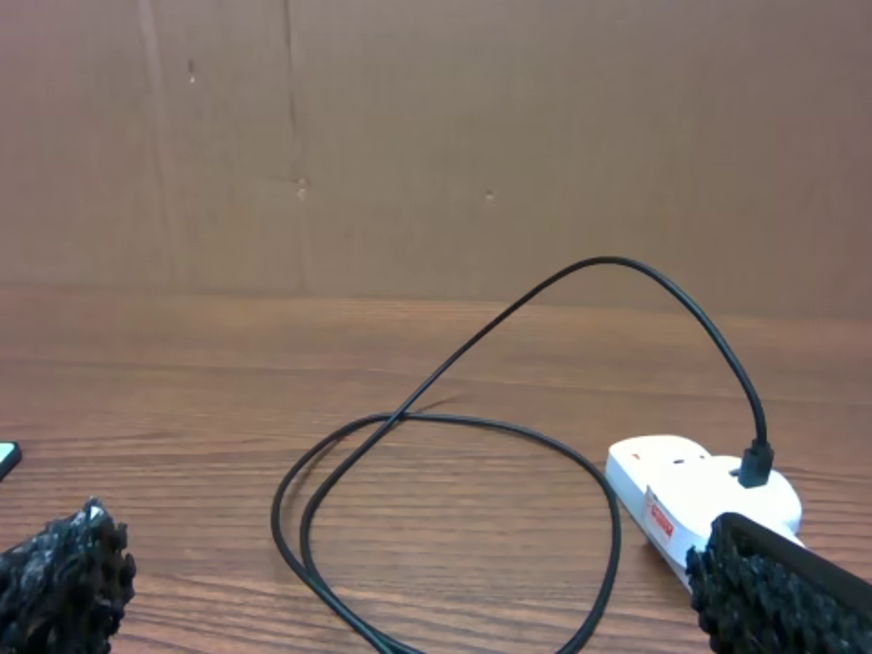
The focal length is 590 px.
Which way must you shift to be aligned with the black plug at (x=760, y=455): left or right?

right

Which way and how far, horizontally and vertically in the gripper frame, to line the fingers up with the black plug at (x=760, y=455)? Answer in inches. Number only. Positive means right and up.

6.3, -4.0

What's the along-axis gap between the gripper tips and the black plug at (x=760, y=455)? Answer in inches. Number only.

6.2

